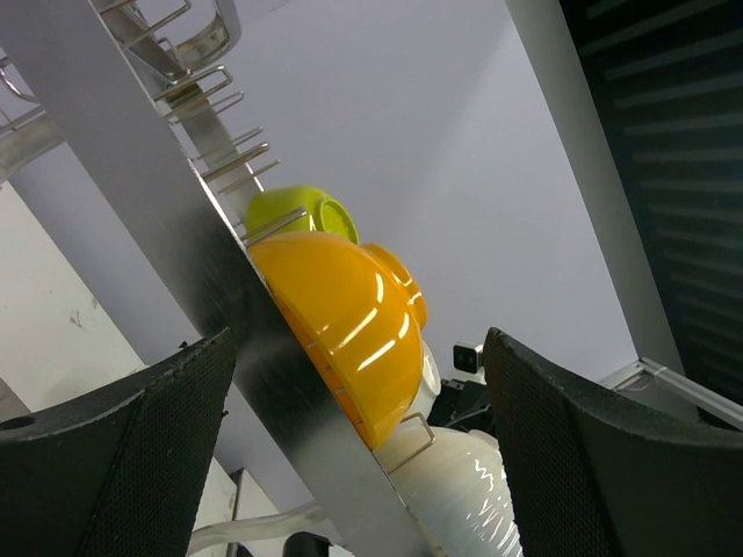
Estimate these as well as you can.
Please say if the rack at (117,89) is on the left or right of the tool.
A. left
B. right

A. left

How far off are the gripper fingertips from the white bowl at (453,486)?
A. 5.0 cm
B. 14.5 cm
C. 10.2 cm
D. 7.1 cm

C. 10.2 cm

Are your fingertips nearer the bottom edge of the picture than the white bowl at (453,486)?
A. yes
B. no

B. no

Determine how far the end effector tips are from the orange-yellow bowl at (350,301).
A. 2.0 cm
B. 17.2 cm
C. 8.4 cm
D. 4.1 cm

D. 4.1 cm

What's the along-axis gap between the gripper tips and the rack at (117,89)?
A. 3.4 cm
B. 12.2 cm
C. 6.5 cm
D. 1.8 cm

C. 6.5 cm

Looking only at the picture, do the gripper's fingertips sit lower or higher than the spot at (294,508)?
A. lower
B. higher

B. higher

